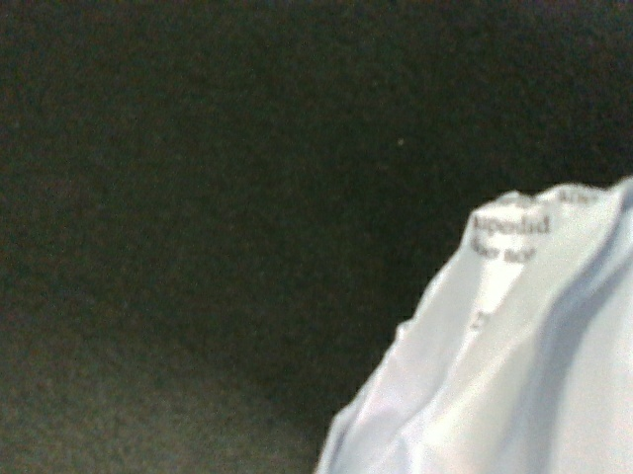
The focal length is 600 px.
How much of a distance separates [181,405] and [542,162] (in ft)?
0.216

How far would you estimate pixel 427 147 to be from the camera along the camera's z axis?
9.1 cm

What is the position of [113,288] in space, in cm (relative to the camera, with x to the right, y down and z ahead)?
(-3.1, 0.8, 9.3)

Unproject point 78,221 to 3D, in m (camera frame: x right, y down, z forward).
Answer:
(-0.037, -0.002, 0.093)

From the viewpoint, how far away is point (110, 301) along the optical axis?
9.3 centimetres

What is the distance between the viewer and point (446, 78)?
9.1 cm

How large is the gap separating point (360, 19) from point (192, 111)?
1.14 inches

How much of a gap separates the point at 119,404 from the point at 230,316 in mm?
22

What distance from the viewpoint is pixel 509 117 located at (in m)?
0.091

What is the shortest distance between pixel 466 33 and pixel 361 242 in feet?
0.115

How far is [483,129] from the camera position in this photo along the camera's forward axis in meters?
0.091

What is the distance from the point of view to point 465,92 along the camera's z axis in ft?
0.298

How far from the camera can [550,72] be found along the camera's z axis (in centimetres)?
9.0

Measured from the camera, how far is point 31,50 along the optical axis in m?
0.092

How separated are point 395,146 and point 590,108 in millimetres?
29

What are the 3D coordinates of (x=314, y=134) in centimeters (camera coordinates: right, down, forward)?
(-0.1, -1.6, 9.2)

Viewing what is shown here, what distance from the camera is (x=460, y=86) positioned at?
0.091 meters
